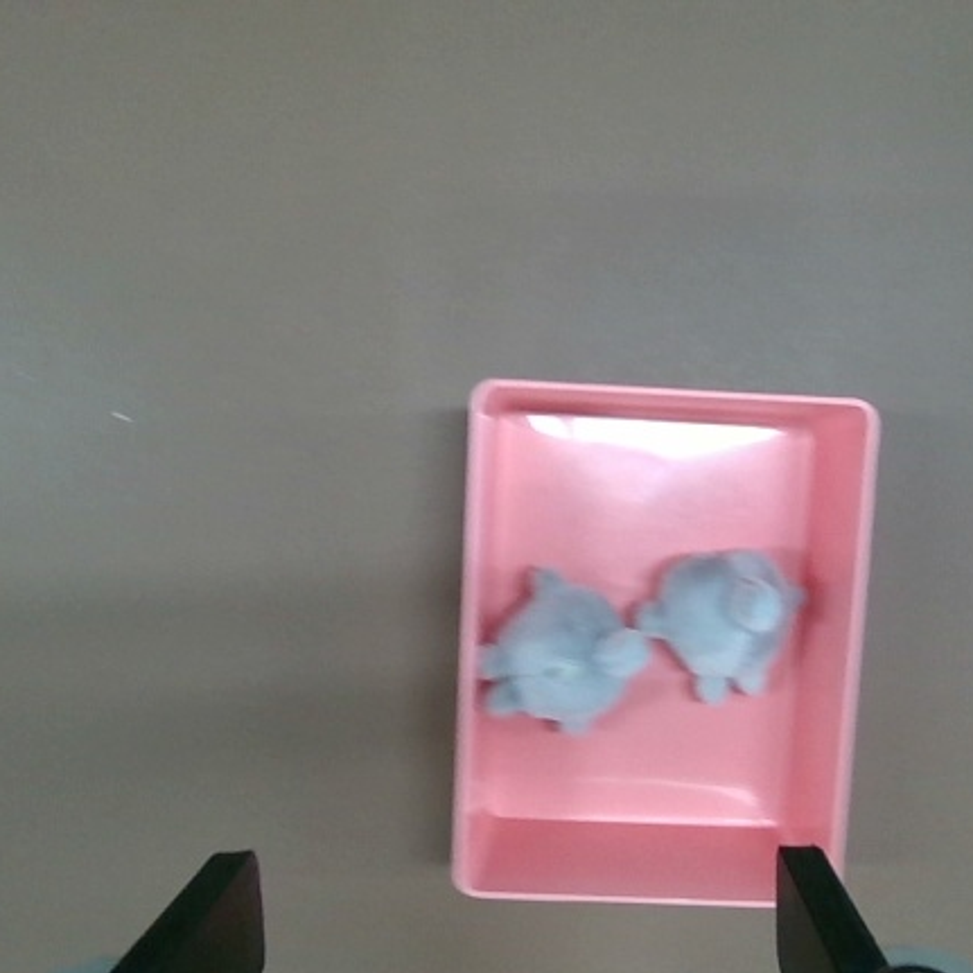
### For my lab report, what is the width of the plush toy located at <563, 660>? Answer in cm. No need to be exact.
Just about 9 centimeters.

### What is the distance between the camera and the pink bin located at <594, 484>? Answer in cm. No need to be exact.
Roughly 62 centimeters from the viewpoint.

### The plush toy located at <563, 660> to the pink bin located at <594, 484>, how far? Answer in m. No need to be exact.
Estimated: 0.13 meters.

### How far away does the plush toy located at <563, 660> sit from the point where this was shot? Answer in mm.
The depth is 559 millimeters.

